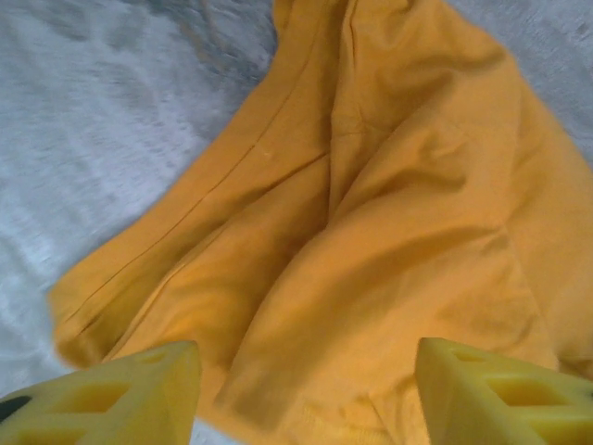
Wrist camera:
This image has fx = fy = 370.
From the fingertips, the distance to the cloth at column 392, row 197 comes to 9.5 centimeters.
